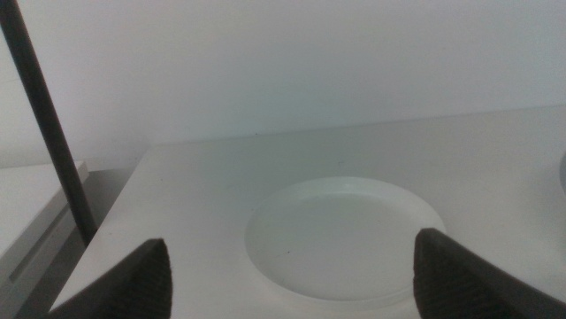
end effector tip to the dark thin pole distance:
36.9 centimetres
